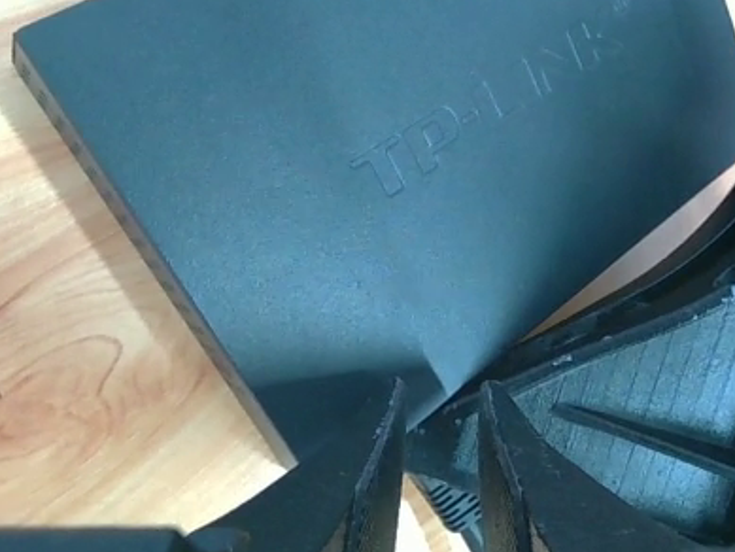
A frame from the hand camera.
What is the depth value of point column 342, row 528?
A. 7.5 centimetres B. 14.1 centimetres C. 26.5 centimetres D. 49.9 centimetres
A.

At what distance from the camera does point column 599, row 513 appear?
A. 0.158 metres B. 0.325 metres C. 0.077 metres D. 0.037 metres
C.

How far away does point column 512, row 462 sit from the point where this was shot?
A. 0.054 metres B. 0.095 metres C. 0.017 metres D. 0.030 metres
B.

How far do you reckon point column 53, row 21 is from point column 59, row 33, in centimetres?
0.2 centimetres.

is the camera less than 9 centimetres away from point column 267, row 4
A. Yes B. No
B.

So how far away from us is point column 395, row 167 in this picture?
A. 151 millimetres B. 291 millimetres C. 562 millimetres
A.

